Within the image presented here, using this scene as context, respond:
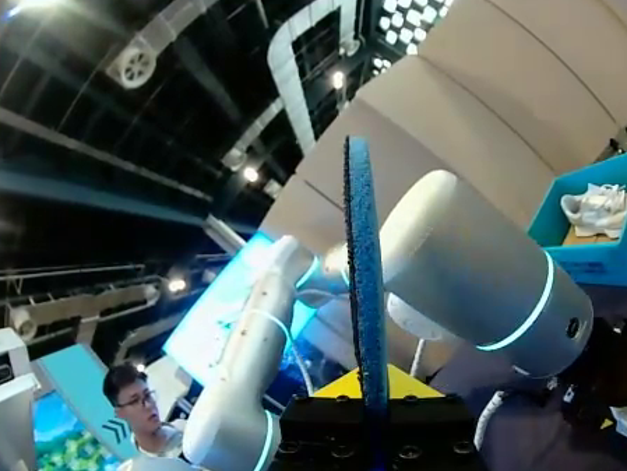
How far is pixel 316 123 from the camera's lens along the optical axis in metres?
6.729

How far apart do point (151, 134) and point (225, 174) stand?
2440mm

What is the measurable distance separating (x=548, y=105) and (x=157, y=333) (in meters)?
8.083

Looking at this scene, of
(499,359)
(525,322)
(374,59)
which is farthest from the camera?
(374,59)

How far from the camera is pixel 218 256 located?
7325mm

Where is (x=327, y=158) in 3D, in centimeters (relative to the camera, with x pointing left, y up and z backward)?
(-8.2, 52.3, -196.6)

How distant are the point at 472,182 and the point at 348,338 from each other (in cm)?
139.8

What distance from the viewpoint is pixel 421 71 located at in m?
1.922

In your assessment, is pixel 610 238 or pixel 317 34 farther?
pixel 317 34

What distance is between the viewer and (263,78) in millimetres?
5280

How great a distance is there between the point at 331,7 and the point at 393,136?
4265mm

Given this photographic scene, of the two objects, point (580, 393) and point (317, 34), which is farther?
point (317, 34)

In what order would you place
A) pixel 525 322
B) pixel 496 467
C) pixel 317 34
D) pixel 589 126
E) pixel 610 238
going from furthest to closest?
pixel 317 34 → pixel 589 126 → pixel 610 238 → pixel 496 467 → pixel 525 322

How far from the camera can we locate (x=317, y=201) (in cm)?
202.6

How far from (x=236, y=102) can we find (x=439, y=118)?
4667 mm

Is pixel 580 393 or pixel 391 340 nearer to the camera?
pixel 580 393

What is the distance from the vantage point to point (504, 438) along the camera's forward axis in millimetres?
415

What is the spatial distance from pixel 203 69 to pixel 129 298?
16.228 ft

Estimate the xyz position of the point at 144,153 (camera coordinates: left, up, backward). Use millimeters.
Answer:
(3000, 1437, -4380)

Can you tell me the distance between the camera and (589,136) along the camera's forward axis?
5.022 feet

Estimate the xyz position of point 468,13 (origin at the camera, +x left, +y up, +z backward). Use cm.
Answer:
(-108.3, 183.5, -161.5)

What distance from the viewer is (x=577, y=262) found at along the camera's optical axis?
454 millimetres

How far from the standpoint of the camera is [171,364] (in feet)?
8.684
